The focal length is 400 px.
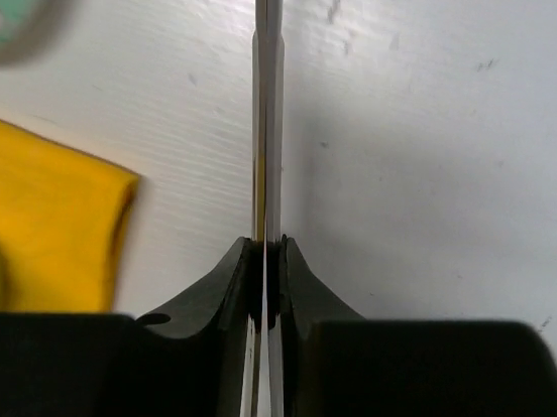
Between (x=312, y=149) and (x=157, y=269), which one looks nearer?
(x=312, y=149)

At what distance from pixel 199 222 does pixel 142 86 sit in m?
0.06

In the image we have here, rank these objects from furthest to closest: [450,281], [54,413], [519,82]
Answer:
1. [450,281]
2. [519,82]
3. [54,413]

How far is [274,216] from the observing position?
0.568 feet

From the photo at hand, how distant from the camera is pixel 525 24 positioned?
0.14m

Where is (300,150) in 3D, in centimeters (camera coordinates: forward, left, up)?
(16.5, -0.9, 2.4)

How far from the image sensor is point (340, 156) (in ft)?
0.54

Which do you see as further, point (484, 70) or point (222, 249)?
point (222, 249)

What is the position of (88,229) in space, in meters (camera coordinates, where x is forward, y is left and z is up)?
(0.172, 0.083, -0.009)

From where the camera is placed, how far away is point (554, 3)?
14.1 cm

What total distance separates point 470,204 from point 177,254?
0.430 feet

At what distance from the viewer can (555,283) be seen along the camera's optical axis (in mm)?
172

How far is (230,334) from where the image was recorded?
0.274 feet

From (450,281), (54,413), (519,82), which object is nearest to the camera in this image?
(54,413)

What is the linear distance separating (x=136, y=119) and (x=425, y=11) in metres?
0.12

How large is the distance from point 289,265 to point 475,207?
0.10 meters

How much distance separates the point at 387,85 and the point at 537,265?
0.10 metres

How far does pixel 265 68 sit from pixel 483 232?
0.12 m

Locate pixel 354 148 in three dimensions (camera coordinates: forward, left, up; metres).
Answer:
(0.163, -0.032, 0.025)

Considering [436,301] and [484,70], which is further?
[436,301]

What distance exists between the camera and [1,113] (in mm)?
172

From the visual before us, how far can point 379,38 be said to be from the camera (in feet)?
0.49

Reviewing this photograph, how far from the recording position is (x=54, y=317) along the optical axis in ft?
0.11
